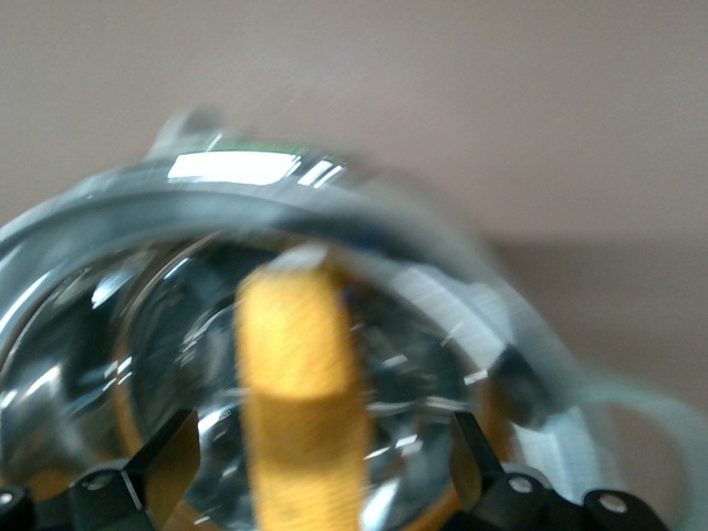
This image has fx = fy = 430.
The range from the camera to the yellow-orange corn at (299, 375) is 0.155 meters.
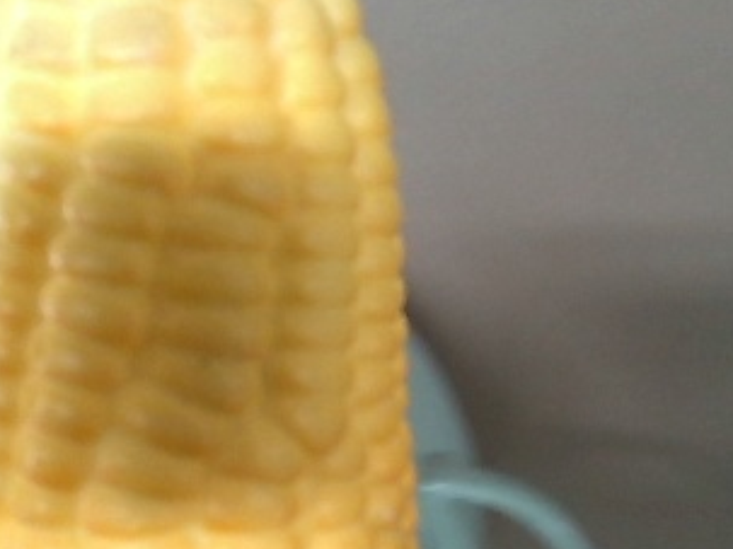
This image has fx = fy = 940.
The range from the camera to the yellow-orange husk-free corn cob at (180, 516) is 0.084 meters.
